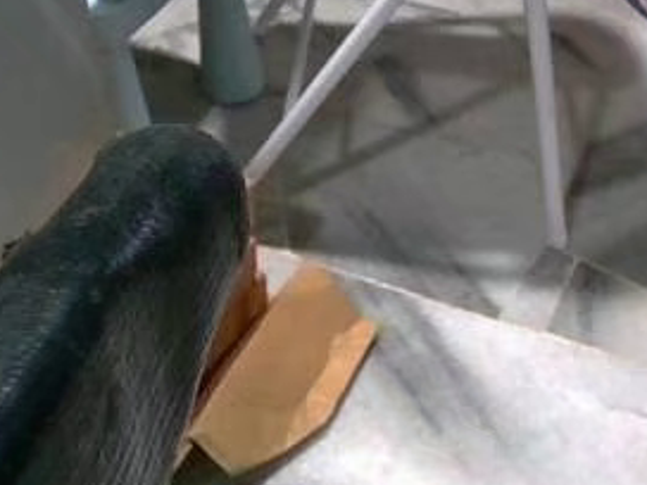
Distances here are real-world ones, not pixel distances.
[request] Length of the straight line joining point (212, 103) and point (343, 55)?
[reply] ~39 centimetres
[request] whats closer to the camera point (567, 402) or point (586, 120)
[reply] point (567, 402)
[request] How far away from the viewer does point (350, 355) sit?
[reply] ~101 centimetres
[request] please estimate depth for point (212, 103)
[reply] ~130 centimetres
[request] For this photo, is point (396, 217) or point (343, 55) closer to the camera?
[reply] point (343, 55)
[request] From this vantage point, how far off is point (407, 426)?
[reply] ~98 centimetres
